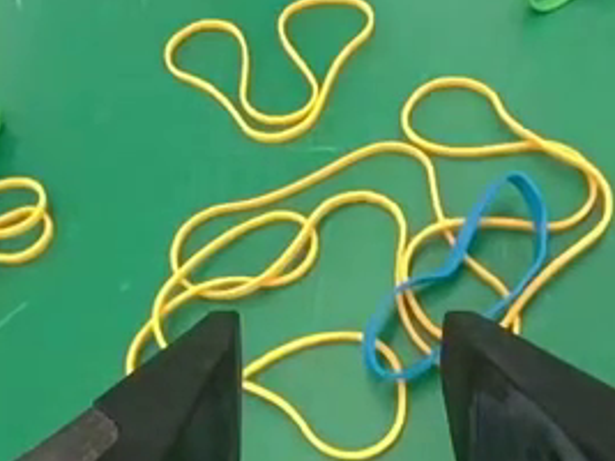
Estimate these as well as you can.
the point at (510, 434) depth (from camera): 8.3 centimeters
the point at (14, 199) depth (from camera): 27.1 centimeters
the point at (420, 422) depth (from camera): 20.3 centimeters
the point at (448, 275) depth (from camera): 22.5 centimeters
